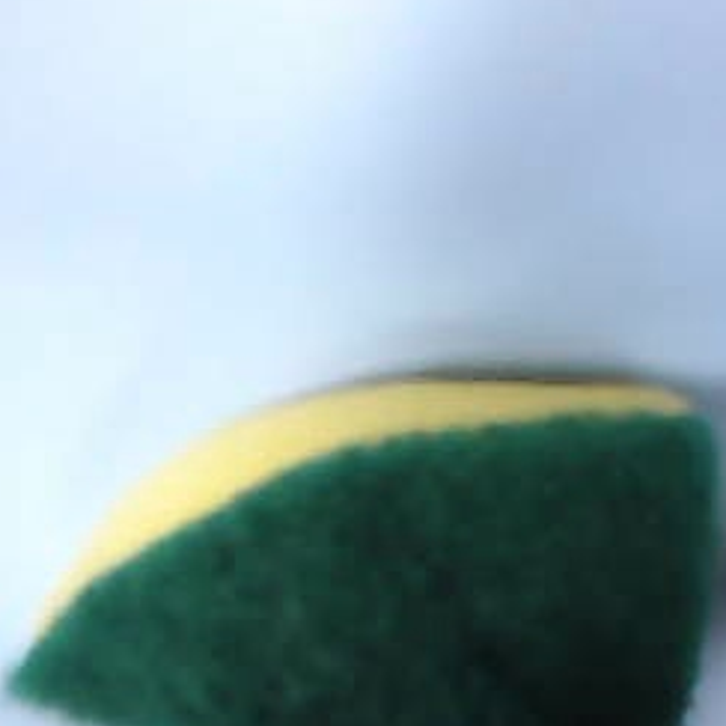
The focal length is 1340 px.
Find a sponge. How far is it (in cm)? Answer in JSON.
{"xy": [406, 605], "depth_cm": 11.0}
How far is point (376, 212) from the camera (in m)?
0.121
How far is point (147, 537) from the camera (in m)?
0.127
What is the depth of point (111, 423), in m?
0.129
